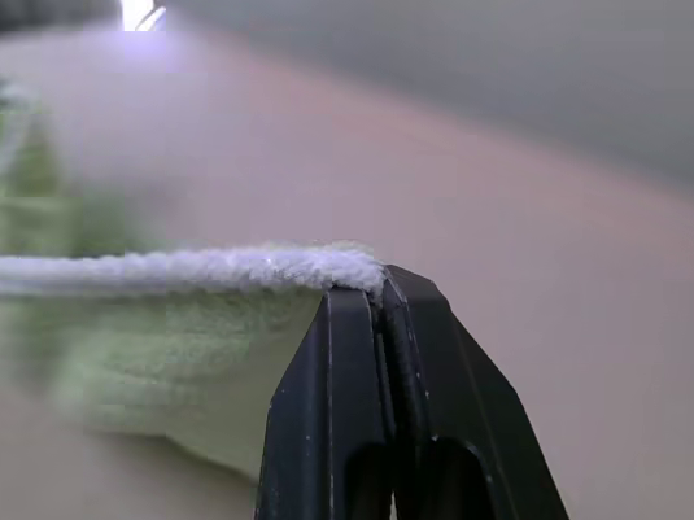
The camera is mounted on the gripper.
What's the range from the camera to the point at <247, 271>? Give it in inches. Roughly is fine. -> 4 in
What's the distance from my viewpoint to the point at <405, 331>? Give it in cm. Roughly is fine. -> 7 cm
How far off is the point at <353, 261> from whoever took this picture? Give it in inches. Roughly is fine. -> 4 in
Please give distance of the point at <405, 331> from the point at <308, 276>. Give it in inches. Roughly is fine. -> 1 in
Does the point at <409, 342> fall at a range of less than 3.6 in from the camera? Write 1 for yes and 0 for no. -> 1
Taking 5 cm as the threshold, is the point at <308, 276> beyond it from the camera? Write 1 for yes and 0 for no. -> 1
